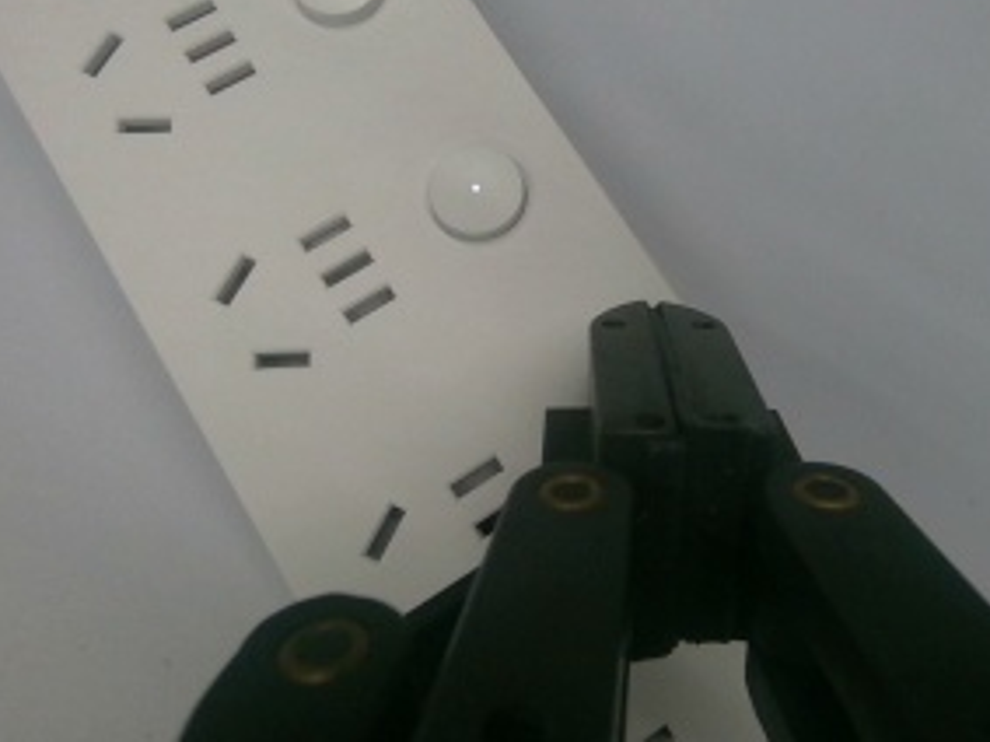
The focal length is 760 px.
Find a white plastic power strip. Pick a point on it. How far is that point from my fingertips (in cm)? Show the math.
Where the fingertips would meet: pixel (625, 366), depth ≈ 11.2 cm
White plastic power strip: pixel (369, 243), depth ≈ 11.2 cm
Ahead = object depth − fingertip depth = 11.2 − 11.2 = 0.0 cm
Right of the fingertips ≈ -3.8 cm
Down from the fingertips ≈ -1.8 cm
Total distance = √(ahead² + right² + down²) = √(0.0² + (-3.8)² + (-1.8)²) = 4.2 cm
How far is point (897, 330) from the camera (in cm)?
14.8
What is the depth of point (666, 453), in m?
0.072
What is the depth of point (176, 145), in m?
0.113
